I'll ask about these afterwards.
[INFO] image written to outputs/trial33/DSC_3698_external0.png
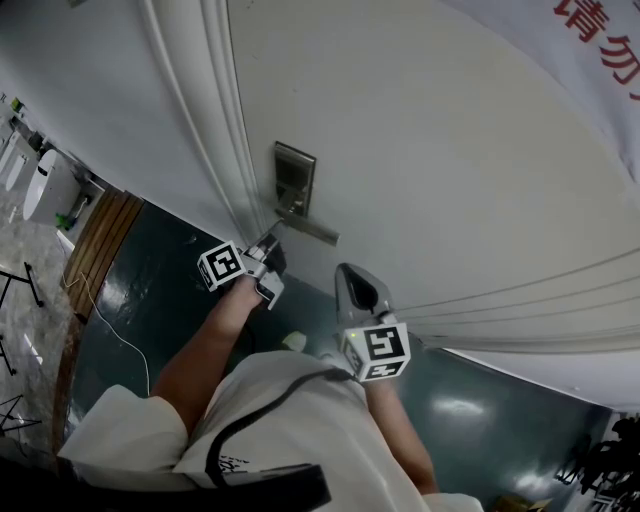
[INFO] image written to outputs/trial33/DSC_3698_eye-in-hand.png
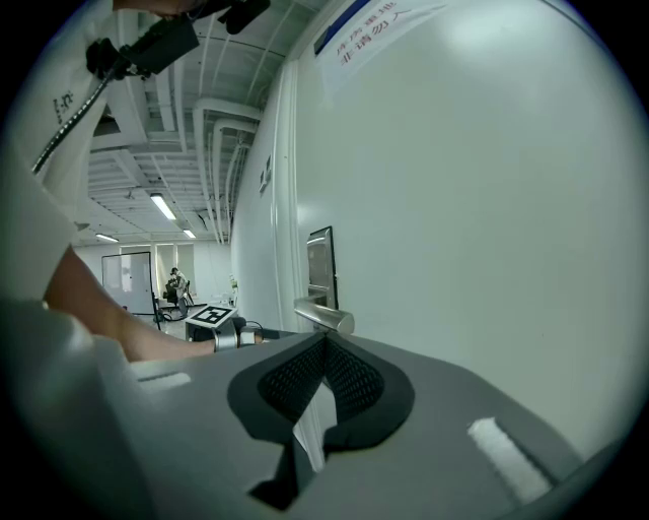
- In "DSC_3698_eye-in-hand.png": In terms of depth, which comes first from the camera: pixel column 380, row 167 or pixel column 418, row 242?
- Pixel column 418, row 242
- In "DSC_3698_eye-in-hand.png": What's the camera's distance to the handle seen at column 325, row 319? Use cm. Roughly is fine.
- 16 centimeters
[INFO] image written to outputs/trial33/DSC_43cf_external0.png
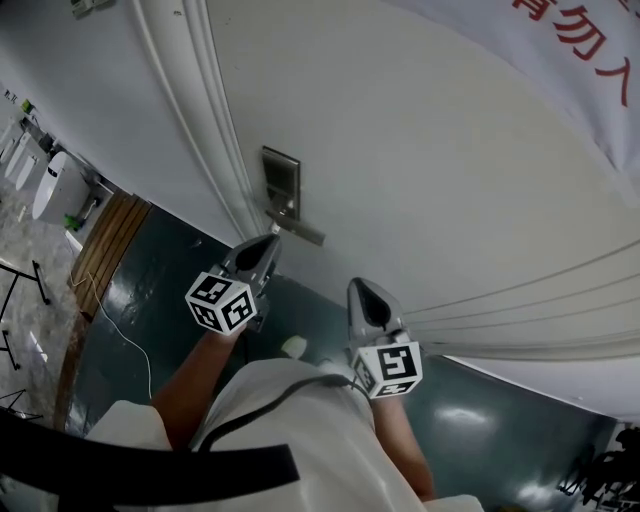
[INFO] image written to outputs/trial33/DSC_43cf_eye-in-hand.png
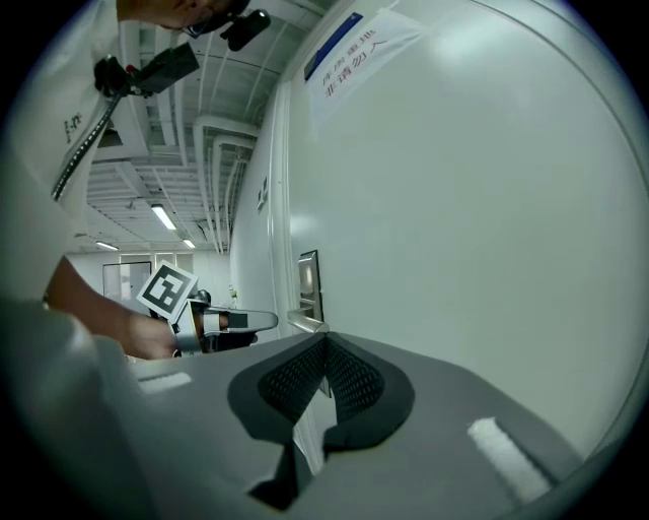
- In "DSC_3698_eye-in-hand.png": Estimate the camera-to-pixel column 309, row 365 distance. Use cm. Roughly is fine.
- 8 centimeters
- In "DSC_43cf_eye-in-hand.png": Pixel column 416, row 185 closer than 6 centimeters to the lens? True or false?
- False
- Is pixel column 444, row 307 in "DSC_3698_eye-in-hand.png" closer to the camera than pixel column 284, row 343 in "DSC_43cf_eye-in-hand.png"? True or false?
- False
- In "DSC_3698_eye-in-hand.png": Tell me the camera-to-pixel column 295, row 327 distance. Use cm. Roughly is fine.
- 37 centimeters
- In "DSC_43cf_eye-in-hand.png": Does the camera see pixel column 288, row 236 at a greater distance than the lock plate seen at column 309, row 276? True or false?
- True
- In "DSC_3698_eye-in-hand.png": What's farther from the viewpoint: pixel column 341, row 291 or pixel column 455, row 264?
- Pixel column 341, row 291
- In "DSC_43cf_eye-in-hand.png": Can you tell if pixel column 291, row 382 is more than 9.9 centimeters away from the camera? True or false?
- False
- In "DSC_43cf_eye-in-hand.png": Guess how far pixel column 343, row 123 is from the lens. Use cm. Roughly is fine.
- 23 centimeters
